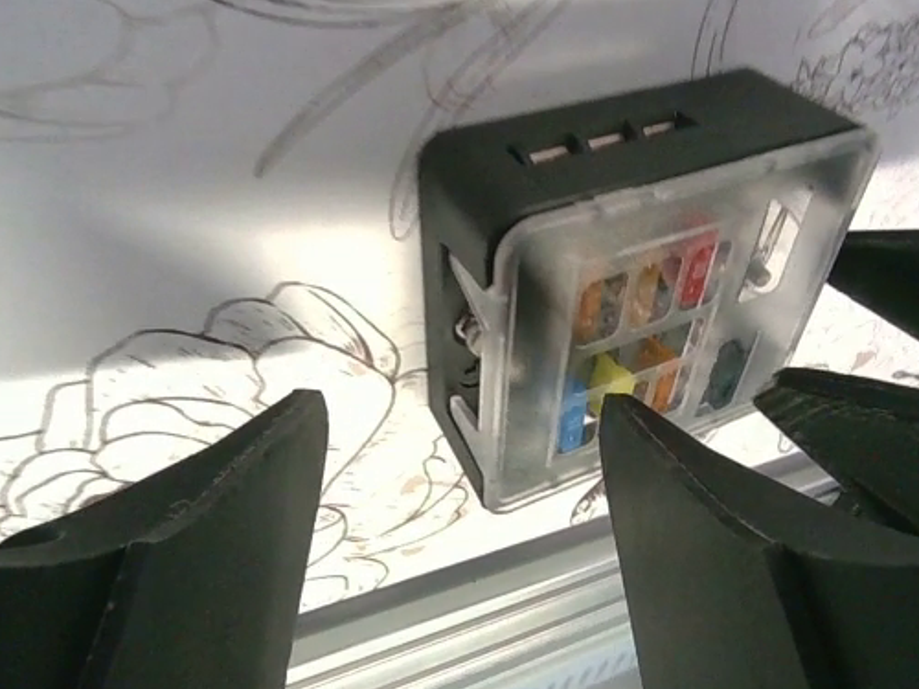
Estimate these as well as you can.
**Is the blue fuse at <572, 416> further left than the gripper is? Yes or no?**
No.

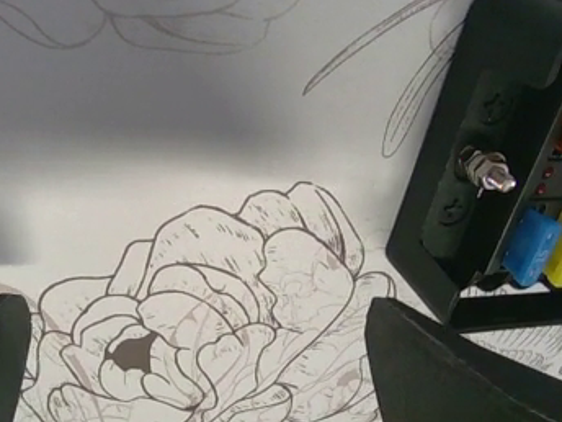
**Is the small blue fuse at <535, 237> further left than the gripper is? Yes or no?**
No.

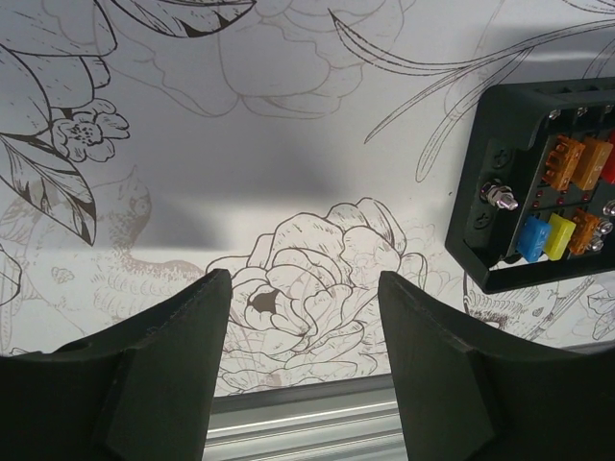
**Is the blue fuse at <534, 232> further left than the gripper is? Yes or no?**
No.

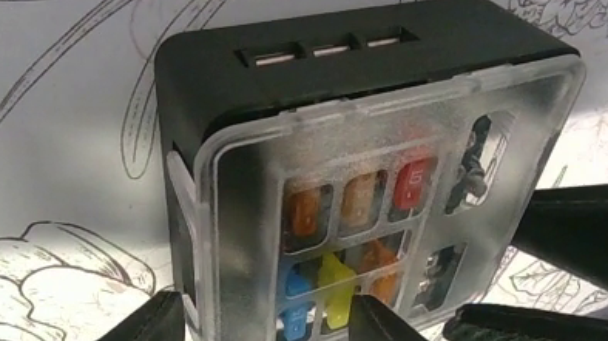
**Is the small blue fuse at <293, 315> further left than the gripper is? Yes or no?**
No.

